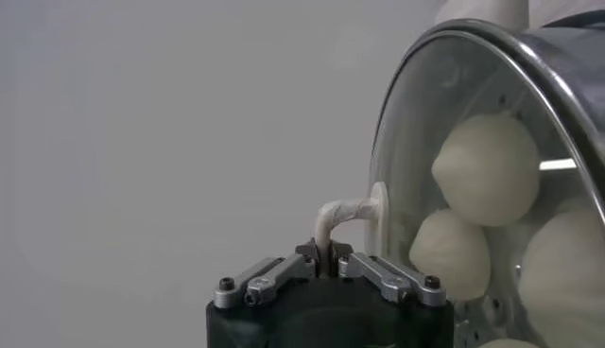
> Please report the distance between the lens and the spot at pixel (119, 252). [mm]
501 millimeters
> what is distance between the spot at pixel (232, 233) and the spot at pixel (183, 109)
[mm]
234 millimeters
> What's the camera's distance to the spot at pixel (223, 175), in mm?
536 millimeters
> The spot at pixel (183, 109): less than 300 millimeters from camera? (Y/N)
N
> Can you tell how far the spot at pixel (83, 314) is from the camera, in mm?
489 millimeters
